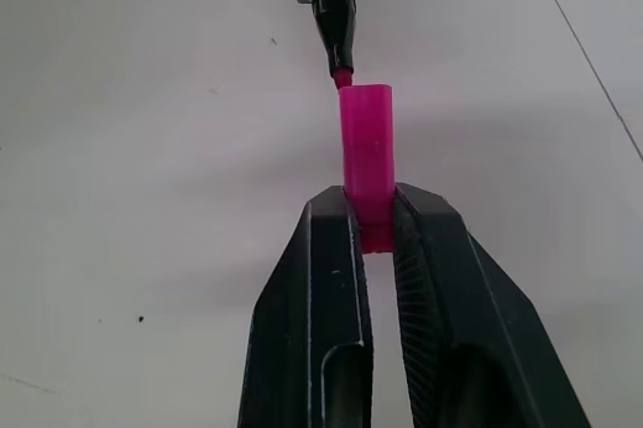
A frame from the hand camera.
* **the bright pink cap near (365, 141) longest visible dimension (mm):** 32
